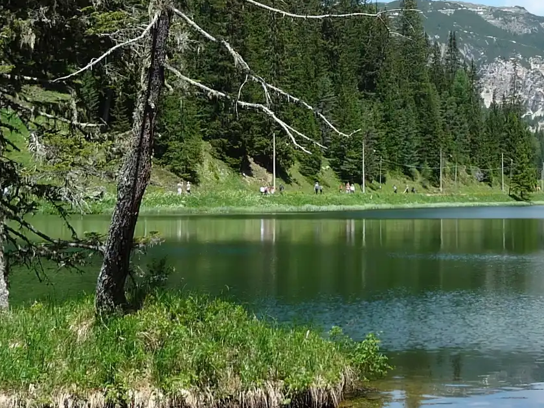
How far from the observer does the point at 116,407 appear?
1261 cm

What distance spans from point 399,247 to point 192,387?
1317 inches

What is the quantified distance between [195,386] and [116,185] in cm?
474

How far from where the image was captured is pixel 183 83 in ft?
46.9

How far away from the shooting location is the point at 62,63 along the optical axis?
669 inches

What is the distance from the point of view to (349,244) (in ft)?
152

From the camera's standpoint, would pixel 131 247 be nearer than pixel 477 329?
Yes

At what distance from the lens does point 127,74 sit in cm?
1604

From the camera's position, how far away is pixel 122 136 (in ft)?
51.1

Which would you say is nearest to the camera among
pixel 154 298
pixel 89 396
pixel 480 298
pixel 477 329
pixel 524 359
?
pixel 89 396

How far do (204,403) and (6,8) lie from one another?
8.65 m

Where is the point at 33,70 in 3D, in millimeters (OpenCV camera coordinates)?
(-4900, -2757, 16992)

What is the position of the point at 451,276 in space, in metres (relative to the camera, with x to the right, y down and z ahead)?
(7.06, 2.79, 32.99)

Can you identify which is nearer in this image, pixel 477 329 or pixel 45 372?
pixel 45 372

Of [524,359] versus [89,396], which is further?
[524,359]

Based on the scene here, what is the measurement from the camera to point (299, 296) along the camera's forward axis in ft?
84.9

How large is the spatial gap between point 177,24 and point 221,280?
1595cm

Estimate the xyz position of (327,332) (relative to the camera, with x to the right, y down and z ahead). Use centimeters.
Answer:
(119, 272, 1813)

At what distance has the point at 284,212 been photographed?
78.9 meters

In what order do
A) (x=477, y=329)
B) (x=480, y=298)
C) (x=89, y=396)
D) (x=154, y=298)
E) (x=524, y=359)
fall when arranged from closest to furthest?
1. (x=89, y=396)
2. (x=154, y=298)
3. (x=524, y=359)
4. (x=477, y=329)
5. (x=480, y=298)

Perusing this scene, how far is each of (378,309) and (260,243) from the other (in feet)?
66.5

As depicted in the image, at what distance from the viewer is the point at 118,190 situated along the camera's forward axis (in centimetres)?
1391

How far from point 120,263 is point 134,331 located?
1.42m
